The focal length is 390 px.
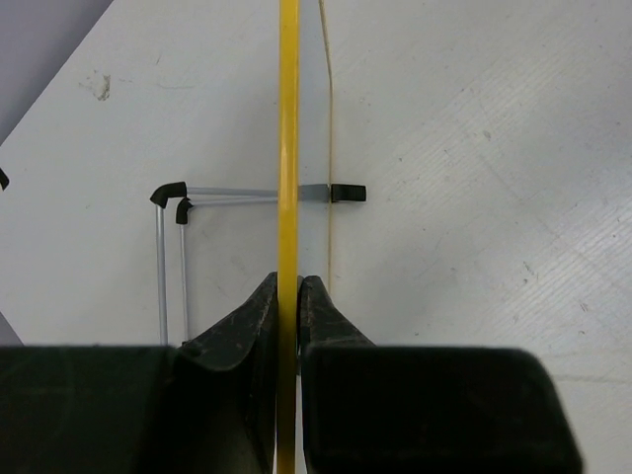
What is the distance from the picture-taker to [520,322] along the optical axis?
0.995 feet

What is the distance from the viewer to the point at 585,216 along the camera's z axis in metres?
0.289

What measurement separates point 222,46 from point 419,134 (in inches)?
7.80

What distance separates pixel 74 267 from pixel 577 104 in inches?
19.09

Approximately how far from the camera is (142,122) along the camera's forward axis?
0.381 m

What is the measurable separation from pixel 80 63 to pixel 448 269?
41.5 centimetres

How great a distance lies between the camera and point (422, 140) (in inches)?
12.46

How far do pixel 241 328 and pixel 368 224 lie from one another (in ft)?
0.807

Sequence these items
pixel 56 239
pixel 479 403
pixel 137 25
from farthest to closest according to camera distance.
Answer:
pixel 56 239, pixel 137 25, pixel 479 403

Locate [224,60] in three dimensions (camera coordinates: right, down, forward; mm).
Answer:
(-78, -167, 357)

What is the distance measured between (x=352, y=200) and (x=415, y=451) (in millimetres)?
279

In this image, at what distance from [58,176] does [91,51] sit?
13.4 cm

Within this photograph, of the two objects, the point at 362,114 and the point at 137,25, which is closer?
the point at 362,114

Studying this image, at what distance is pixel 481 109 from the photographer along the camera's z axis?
304 millimetres

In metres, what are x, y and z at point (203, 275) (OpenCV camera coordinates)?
(-0.100, 0.033, 0.371)

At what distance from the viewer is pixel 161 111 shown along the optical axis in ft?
1.232

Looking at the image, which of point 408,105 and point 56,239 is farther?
point 56,239

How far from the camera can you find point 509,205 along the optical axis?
0.302 metres

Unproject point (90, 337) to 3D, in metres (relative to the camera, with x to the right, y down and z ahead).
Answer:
(-0.232, 0.102, 0.408)

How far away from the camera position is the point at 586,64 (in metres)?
0.285

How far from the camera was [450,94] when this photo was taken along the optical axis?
31.0 centimetres

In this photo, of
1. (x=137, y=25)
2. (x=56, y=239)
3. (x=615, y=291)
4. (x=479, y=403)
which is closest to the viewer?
(x=479, y=403)

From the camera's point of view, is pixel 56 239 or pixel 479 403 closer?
pixel 479 403
